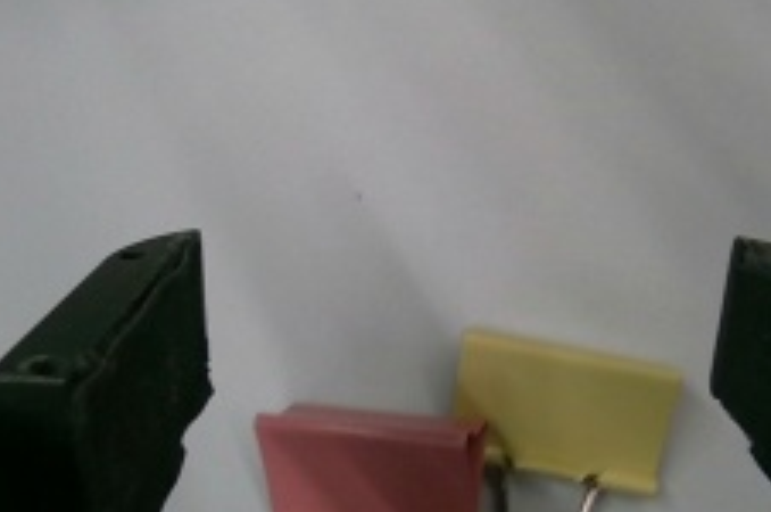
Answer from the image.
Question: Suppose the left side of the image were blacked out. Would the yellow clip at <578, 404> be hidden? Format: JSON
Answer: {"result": "no"}

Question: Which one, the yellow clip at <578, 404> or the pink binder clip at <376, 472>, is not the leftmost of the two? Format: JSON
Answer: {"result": "the yellow clip"}

